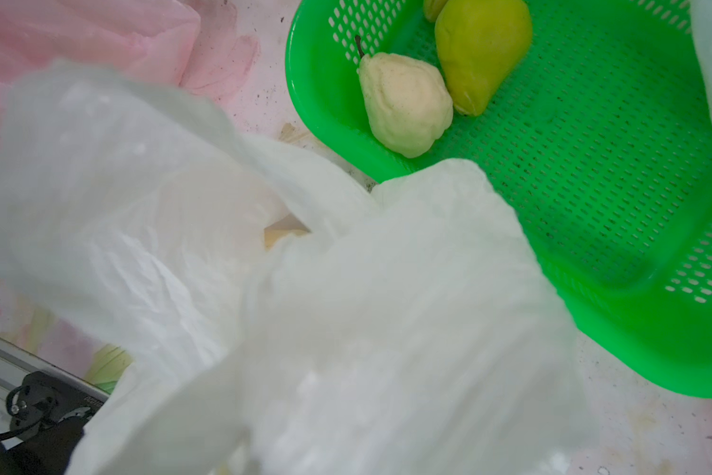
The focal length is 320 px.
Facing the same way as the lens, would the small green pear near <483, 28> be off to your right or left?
Right.
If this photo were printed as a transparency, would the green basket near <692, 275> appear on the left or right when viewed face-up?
Right.
